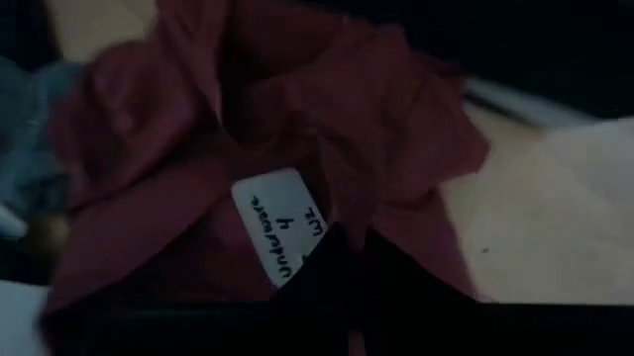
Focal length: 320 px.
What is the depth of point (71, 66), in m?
0.15
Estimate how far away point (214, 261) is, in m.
0.14
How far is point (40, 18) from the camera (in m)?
0.17
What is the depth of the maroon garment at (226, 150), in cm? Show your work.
Physical size ≈ 18.7 cm
Edges: (59, 158), (482, 139)
Size in pixels = √((482 - 59)² + (158 - 139)²) = 423 px
Distance = focal length · physical size / size in pixels = 320 · 18.7 / 423 = 14.1 cm
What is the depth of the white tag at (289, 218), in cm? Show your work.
Physical size ≈ 3.0 cm
Edges: (250, 238), (315, 206)
Size in pixels = √((315 - 250)² + (238 - 206)²) = 72 px
Distance = focal length · physical size / size in pixels = 320 · 3.0 / 72 = 13.3 cm
